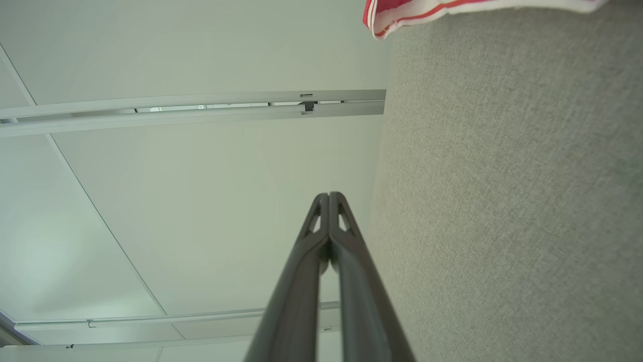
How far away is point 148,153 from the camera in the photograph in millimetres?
724

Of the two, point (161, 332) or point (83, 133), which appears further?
point (161, 332)

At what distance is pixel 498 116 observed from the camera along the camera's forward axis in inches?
6.12

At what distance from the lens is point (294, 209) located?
862 mm

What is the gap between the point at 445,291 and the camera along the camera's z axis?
223 mm

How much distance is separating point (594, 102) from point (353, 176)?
0.700 m

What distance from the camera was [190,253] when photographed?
957mm

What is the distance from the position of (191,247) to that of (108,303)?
0.637 m

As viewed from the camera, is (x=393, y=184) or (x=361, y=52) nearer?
(x=393, y=184)

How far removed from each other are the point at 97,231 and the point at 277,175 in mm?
715

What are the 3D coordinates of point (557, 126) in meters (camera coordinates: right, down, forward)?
(0.120, -0.027, 0.119)

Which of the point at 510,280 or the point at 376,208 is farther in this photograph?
the point at 376,208

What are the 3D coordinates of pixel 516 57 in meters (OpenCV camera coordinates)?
(0.116, -0.072, 0.140)

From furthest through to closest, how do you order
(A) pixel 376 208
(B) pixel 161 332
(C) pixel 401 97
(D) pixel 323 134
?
(B) pixel 161 332 > (D) pixel 323 134 > (A) pixel 376 208 > (C) pixel 401 97

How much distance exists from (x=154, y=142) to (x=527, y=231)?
0.838 metres

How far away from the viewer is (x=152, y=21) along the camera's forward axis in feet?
1.793

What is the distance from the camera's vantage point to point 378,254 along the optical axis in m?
0.434

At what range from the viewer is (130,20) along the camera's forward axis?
0.542m

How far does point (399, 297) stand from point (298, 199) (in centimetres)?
54.6

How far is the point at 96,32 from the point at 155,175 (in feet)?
1.295

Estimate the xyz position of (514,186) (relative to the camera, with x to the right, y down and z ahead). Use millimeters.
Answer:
(118, 4, 146)

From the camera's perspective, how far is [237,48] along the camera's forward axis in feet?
1.932

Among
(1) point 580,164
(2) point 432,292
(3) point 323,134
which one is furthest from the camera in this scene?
(3) point 323,134
